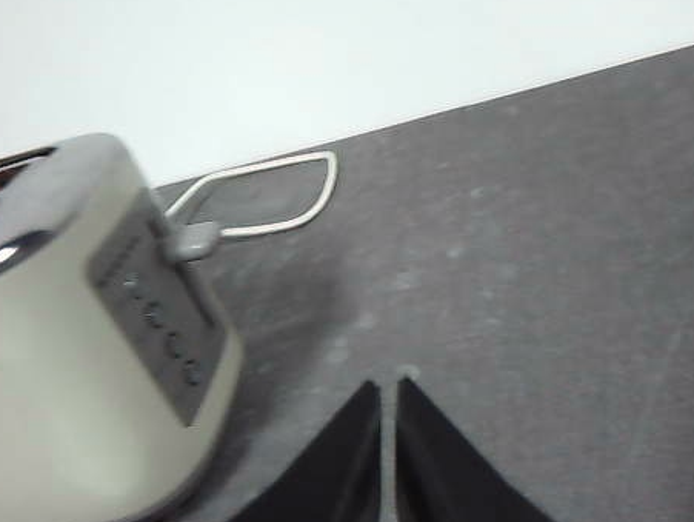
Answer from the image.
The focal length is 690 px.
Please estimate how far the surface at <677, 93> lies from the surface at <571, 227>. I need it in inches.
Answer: 8.3
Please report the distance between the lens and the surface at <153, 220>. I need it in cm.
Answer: 38.6
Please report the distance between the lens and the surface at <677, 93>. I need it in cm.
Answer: 59.5
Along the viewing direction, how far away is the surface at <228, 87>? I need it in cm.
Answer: 76.0
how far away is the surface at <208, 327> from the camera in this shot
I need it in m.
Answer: 0.417
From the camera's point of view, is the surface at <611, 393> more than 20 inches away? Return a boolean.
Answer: false
